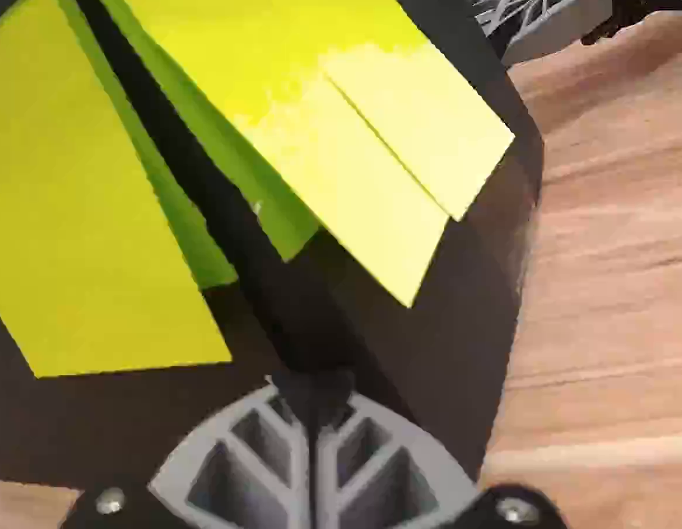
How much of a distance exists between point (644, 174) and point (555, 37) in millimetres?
113

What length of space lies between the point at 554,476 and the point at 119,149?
11.4 cm

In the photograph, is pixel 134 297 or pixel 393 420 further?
pixel 134 297

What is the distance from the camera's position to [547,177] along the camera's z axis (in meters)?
0.263

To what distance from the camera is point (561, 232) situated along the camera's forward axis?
8.41 inches

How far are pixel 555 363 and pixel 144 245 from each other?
0.112m

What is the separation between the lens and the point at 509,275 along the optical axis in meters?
0.184

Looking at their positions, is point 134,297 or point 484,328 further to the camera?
point 484,328

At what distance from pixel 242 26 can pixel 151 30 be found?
0.020 metres

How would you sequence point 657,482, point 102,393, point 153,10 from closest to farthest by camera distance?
point 153,10, point 657,482, point 102,393

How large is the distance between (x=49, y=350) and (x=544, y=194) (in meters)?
0.204

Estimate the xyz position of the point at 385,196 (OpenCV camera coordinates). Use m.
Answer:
(0.009, -0.013, 0.109)

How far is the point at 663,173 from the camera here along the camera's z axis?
218mm

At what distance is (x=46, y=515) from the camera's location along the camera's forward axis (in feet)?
0.638

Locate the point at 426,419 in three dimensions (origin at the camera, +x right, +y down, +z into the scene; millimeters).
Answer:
(18, 33, 120)

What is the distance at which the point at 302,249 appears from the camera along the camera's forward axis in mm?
101

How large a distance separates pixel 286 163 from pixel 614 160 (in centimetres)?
20.1

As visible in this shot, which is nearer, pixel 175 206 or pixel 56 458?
pixel 175 206

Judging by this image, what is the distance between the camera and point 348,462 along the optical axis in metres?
0.093

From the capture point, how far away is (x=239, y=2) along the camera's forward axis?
105 mm

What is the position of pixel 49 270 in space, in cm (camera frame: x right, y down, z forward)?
(-6.7, 0.2, 12.5)

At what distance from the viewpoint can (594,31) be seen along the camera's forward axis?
31.1cm

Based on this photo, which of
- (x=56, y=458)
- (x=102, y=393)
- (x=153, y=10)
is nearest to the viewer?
(x=153, y=10)
